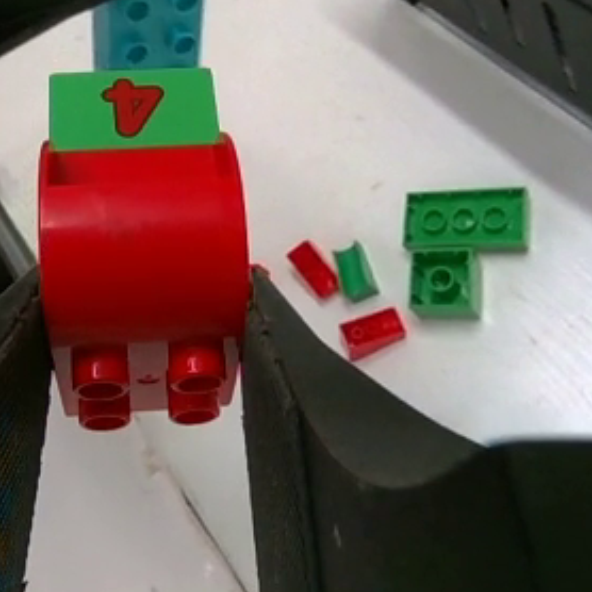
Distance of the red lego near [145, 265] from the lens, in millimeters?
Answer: It's 129 mm away.
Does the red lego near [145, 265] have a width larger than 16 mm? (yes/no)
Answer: yes
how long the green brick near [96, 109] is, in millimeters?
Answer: Probably 30 mm.
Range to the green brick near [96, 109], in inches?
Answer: Maybe 5.8 in.
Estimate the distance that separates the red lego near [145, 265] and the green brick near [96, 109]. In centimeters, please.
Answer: I get 3.4 cm.
